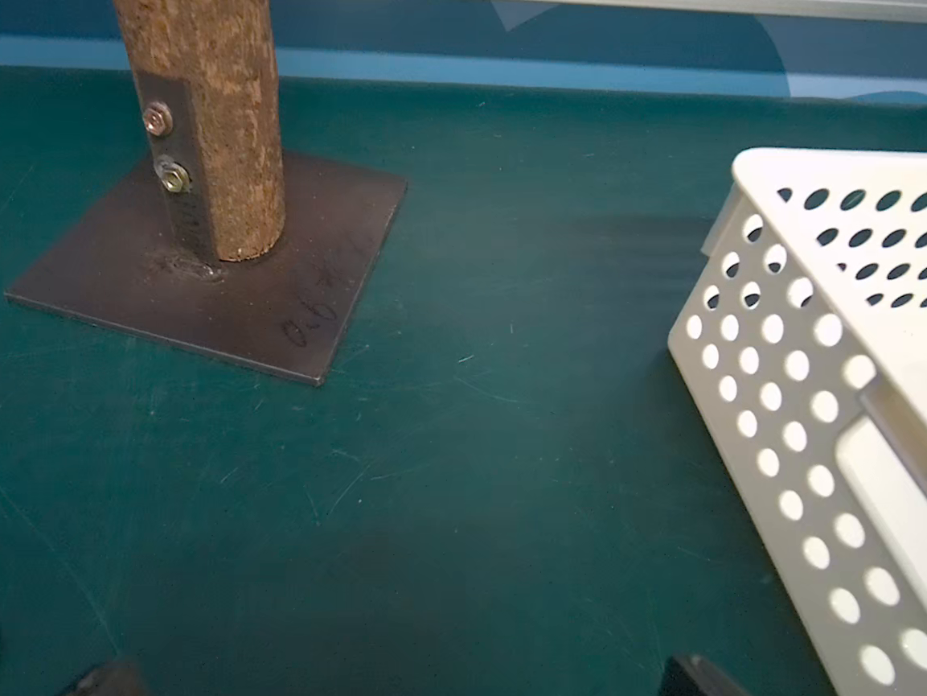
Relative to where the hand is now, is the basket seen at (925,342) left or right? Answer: right
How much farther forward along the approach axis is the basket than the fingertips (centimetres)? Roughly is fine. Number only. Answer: 16
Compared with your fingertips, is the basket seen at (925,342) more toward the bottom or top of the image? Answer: top
